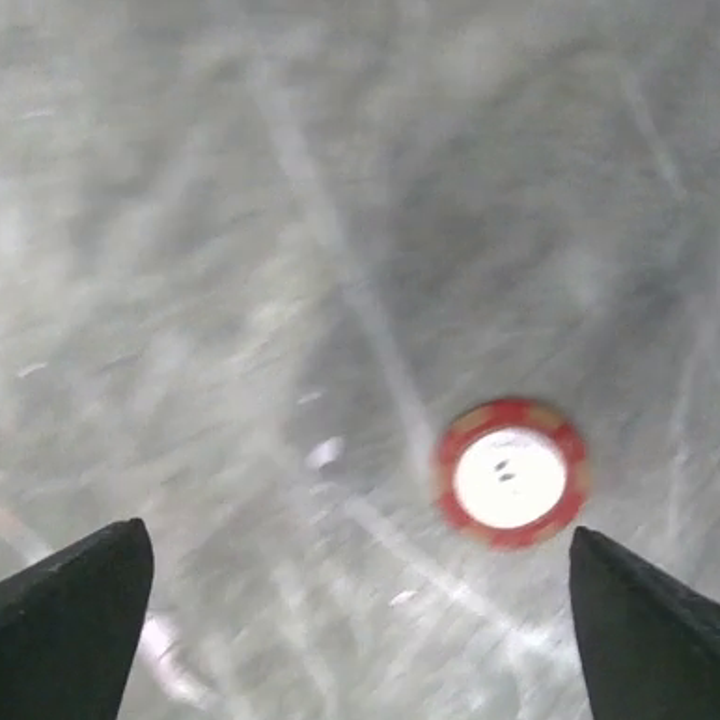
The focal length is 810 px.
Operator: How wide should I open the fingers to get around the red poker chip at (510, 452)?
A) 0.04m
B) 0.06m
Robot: A
